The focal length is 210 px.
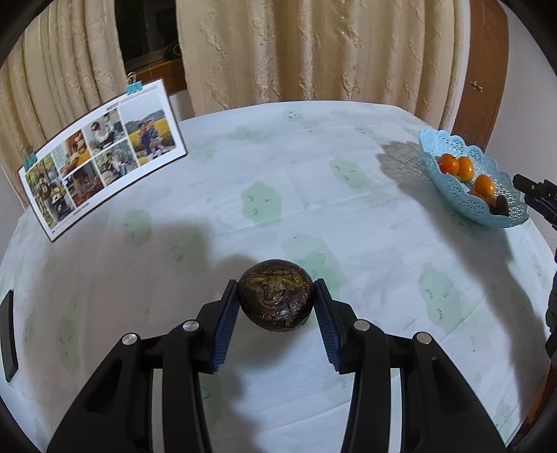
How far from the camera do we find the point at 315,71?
578 mm

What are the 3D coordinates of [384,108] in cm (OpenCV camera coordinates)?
(28.5, -32.1, 44.9)

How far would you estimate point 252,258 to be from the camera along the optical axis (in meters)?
0.18

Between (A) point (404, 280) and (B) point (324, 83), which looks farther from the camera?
(B) point (324, 83)

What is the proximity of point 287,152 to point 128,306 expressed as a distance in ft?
0.90

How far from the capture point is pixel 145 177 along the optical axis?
0.929 feet

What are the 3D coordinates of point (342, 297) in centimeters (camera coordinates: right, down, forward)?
(5.1, 5.2, 15.6)

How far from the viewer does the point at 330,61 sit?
524 millimetres

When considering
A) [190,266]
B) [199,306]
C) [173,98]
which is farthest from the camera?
[173,98]

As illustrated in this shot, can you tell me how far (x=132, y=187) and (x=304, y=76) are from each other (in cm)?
53.3

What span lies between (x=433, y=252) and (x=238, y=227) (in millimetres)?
201

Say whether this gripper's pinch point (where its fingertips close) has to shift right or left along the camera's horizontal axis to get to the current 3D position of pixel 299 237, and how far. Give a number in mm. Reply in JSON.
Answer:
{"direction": "right", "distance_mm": 21}

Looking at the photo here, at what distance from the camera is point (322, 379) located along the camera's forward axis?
11.6 centimetres

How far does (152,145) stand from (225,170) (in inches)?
5.29

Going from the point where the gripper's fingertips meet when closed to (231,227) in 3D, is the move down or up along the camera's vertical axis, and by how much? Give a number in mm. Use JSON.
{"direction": "up", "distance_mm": 38}

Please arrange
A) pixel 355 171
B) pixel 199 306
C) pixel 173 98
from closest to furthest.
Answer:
pixel 199 306 < pixel 355 171 < pixel 173 98

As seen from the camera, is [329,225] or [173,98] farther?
[173,98]

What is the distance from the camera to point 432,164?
0.20m

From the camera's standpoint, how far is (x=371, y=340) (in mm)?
65

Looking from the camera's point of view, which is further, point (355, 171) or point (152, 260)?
point (355, 171)

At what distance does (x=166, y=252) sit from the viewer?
0.19m

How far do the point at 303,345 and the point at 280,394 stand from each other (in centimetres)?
3.9

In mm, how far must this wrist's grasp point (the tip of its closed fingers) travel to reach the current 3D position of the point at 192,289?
79

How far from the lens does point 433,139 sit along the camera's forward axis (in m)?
0.26

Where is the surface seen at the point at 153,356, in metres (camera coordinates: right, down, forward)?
(-0.046, 0.047, 0.060)

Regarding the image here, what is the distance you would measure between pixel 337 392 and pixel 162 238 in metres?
0.21

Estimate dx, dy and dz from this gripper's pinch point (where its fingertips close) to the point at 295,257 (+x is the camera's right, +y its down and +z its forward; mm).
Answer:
(17, -11, 52)
